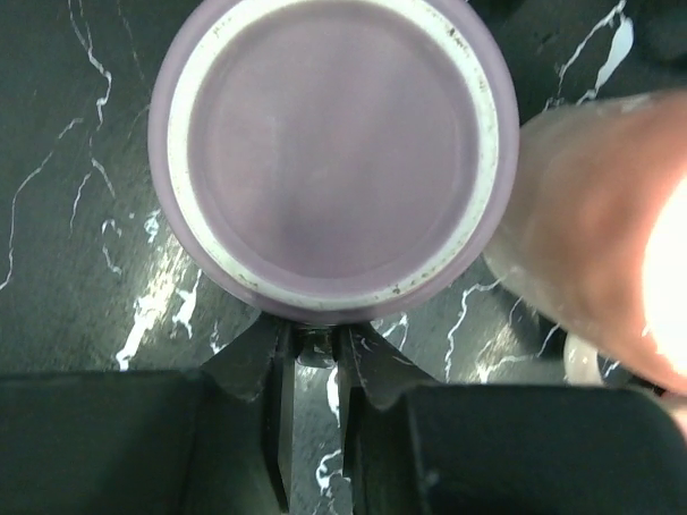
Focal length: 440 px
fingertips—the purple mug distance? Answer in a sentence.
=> Measured at the fingertips, my distance to the purple mug is 7.1 centimeters.
